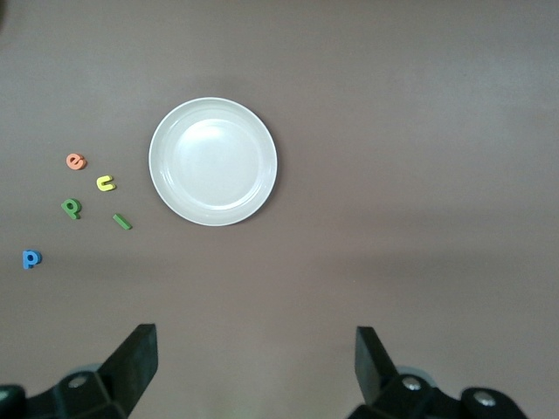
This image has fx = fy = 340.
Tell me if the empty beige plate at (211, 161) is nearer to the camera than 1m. yes
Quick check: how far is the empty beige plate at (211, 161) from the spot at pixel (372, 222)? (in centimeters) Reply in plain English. The distance from the empty beige plate at (211, 161) to the spot at pixel (372, 222) is 28.2cm.
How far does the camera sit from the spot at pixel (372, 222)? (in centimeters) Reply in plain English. The estimated depth of the spot at pixel (372, 222) from the camera is 56.4cm.
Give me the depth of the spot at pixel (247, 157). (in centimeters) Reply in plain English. Seen from the camera, the spot at pixel (247, 157) lies at a depth of 54.0cm.
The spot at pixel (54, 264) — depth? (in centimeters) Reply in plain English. From the lens, the spot at pixel (54, 264) is about 58.6cm away.
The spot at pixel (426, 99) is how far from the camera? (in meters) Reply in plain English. In this image, the depth of the spot at pixel (426, 99) is roughly 0.525m.
